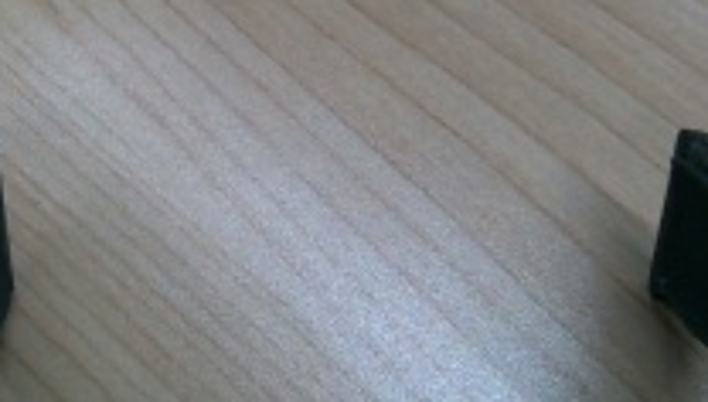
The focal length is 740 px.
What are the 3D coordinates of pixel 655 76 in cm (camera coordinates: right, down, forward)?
(4.7, -2.0, 12.0)

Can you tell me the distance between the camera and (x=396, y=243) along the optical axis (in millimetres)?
106

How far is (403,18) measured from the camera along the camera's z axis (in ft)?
0.392

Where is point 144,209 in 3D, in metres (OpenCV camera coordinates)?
(-0.030, 0.001, 0.103)

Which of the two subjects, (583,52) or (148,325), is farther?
(583,52)

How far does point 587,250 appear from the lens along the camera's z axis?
0.108 m

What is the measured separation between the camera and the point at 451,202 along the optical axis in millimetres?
109

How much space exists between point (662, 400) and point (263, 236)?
0.180 feet

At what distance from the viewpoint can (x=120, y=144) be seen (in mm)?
106

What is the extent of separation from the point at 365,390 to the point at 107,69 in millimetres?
61

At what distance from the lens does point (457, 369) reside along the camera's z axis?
0.329ft

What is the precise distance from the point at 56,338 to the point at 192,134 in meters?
0.034

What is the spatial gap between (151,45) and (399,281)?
5.3 cm

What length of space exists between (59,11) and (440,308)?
0.075 metres

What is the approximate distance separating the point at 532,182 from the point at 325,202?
3.0cm

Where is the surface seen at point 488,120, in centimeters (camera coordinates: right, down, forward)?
(2.0, -1.2, 11.4)

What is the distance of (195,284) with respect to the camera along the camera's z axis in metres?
0.100

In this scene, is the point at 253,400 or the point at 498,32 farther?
the point at 498,32

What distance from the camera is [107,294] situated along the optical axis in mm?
98

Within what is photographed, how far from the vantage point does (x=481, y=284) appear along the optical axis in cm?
10.5
